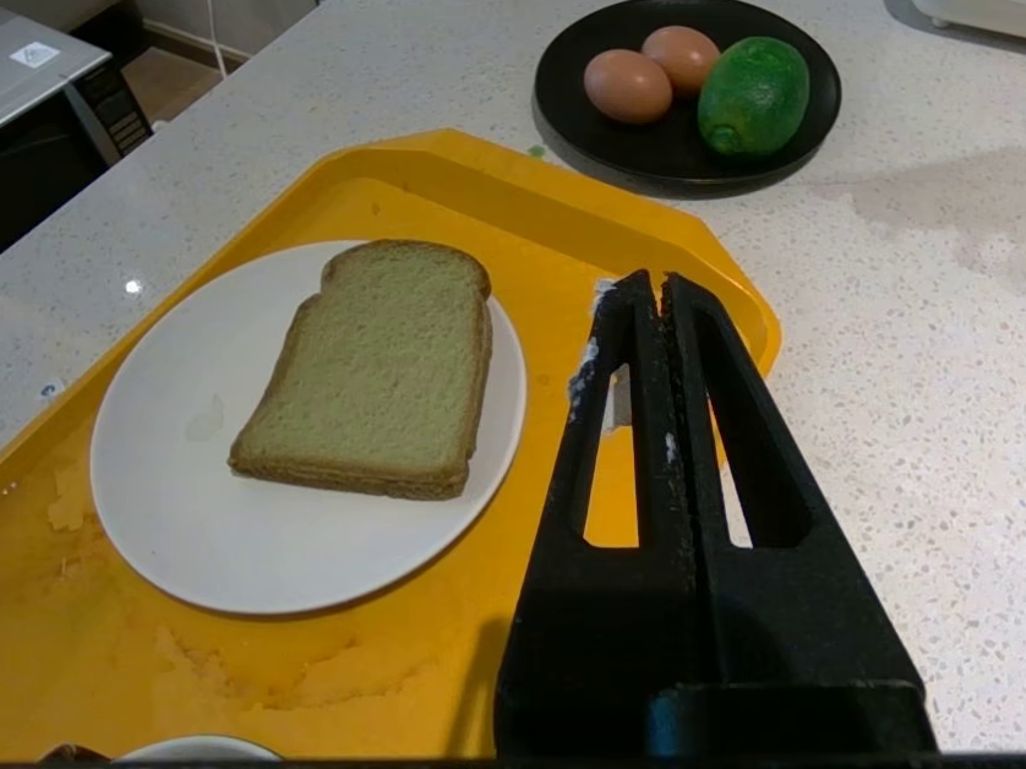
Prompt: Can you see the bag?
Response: Nope

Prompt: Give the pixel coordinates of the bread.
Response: 375,365

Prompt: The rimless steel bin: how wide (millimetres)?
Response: Can't see any rimless steel bin

